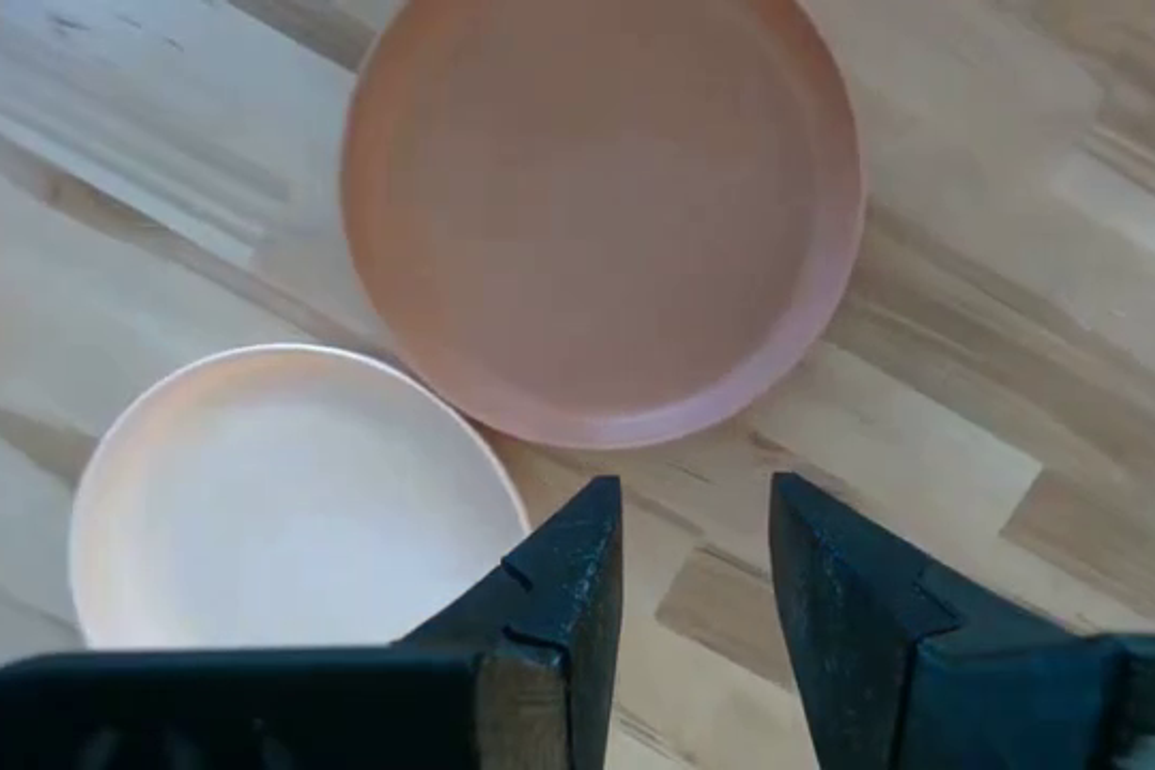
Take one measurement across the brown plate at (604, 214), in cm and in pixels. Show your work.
True span ≈ 19.3 cm
Edges: (345, 224), (863, 224)
Apparent span = 863 - 345 = 518 px
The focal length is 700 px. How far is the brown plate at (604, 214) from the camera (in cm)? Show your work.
Depth = focal length * true span / apparent span = 700 * 19.3 / 518 = 26.1 cm
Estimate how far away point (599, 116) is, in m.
0.262
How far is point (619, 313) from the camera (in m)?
0.272
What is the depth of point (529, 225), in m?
0.269
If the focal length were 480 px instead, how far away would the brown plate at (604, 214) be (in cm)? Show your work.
Depth = focal length * true span / apparent span = 480 * 19.3 / 518 = 17.9 cm
